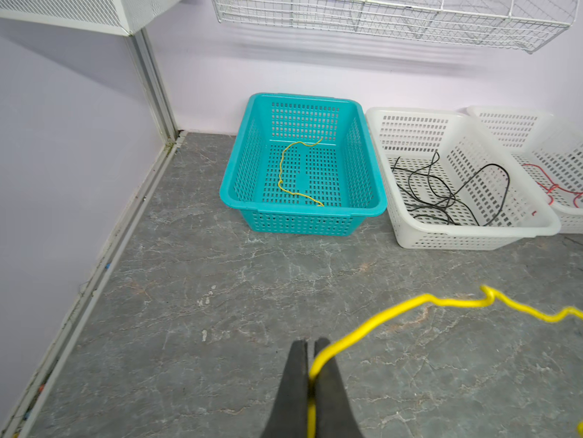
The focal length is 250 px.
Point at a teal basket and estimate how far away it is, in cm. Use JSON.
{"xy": [331, 171], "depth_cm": 58.6}
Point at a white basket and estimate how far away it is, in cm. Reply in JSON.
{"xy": [411, 133], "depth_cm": 61.5}
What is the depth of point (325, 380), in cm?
7.2
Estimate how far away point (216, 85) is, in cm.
60.0
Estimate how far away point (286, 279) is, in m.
0.411
